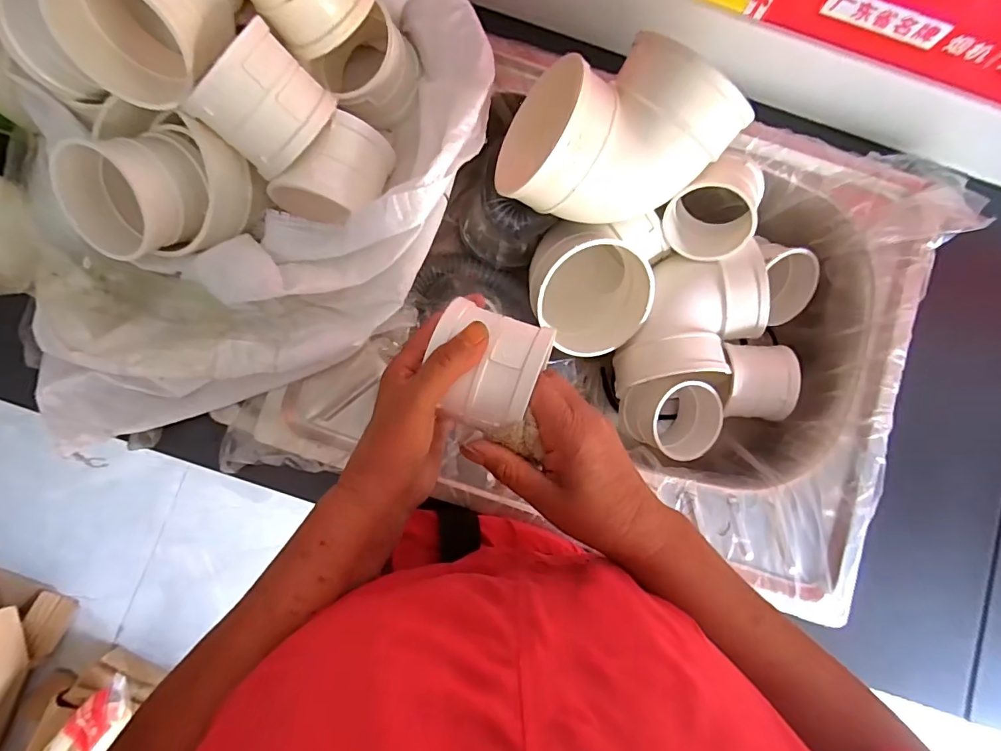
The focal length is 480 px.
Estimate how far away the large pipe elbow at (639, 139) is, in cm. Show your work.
Edge pixels: (693, 51), (535, 211)
Physical span ~ 18.8 cm
Apparent span = sqrt((693 - 535)**2 + (211 - 51)**2) = 225 px
Depth = focal length * physical span / apparent span = 480 * 18.8 / 225 = 40.1 cm
